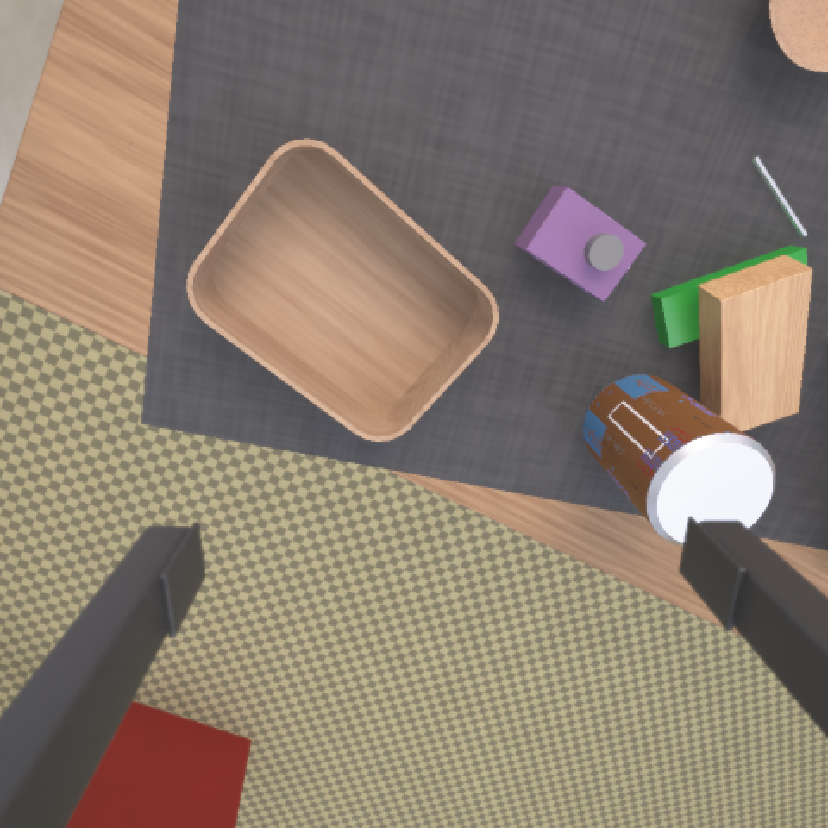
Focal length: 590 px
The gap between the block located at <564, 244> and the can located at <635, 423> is 66 mm.
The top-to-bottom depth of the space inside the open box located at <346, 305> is 50 mm.
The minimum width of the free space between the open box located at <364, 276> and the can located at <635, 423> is 105 mm.
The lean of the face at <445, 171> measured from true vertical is 90°.
